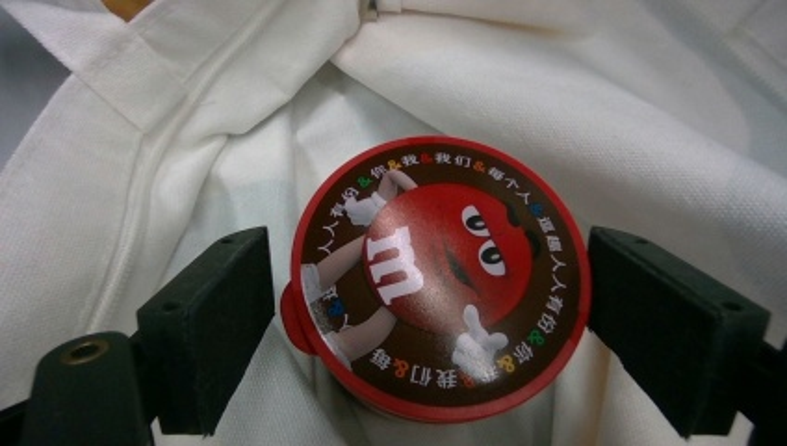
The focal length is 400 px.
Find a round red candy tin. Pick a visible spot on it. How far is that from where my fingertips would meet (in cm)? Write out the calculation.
Where the fingertips would meet: pixel (424, 253), depth ≈ 11.2 cm
Round red candy tin: pixel (435, 300), depth ≈ 7.9 cm
Ahead = object depth - fingertip depth = 7.9 - 11.2 = -3.3 cm
Right of the fingertips ≈ 0.0 cm
Down from the fingertips ≈ 0.7 cm
Total distance = sqrt(ahead^2 + right^2 + down^2) = sqrt((-3.3)^2 + 0.0^2 + 0.7^2) = 3.4 cm
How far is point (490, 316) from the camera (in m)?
0.078
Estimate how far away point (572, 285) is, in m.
0.084
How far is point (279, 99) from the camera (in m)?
0.174
